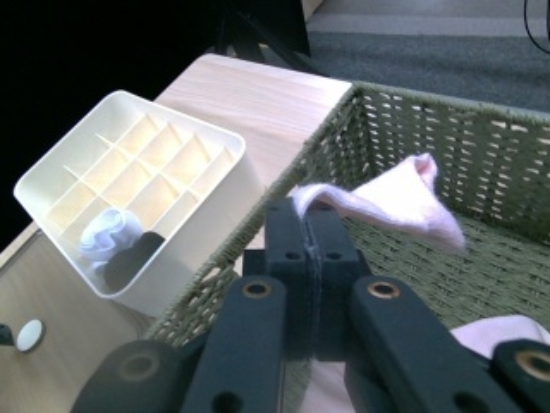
Question: Does point (148, 217) appear closer to the camera than point (138, 129) in this picture? Write 1 for yes and 0 for no.
Answer: 1

Question: Does point (540, 160) appear closer to the camera than point (299, 121) in this picture? Write 1 for yes and 0 for no.
Answer: 1

Question: Does point (196, 262) appear closer to the camera than point (9, 98) in this picture? Write 1 for yes and 0 for no.
Answer: 1

